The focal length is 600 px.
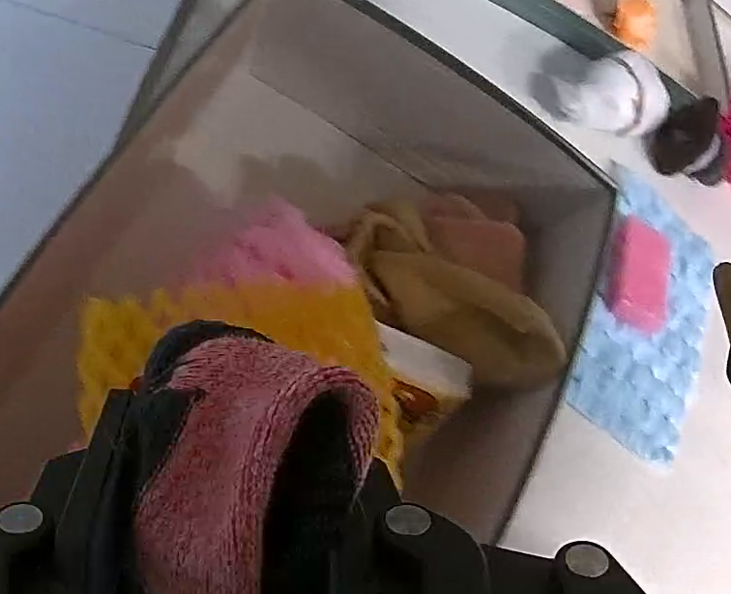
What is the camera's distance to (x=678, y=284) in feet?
1.381

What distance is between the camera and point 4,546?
0.063 meters

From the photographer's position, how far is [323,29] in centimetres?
27.9

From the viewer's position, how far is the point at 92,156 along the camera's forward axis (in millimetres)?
837

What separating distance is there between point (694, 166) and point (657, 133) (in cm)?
4.4

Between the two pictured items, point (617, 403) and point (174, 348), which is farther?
point (617, 403)

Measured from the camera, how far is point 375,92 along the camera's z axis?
0.303 metres

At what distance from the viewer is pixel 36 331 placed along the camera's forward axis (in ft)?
0.771

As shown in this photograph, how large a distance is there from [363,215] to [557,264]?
108 millimetres

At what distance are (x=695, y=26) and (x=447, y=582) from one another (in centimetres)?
68.7

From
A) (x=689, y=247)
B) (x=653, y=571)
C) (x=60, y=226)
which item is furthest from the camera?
(x=689, y=247)

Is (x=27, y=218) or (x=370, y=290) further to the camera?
(x=27, y=218)

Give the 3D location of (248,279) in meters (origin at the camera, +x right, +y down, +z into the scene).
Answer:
(-0.042, -0.006, 0.214)

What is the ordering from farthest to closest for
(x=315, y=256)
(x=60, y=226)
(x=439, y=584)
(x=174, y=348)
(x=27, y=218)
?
(x=27, y=218), (x=315, y=256), (x=60, y=226), (x=174, y=348), (x=439, y=584)

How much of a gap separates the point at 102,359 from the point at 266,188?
0.177 metres

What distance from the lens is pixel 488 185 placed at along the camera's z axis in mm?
329

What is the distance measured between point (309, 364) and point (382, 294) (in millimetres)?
183

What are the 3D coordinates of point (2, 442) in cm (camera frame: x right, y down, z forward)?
(-16.4, 7.2, 23.5)

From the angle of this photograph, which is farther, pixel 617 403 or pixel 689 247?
pixel 689 247

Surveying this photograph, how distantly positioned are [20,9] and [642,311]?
106.3cm

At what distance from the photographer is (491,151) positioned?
11.96 inches

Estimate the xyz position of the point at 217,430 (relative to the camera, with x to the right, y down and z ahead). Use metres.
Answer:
(-0.021, 0.019, 0.083)

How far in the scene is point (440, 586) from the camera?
6.9 centimetres
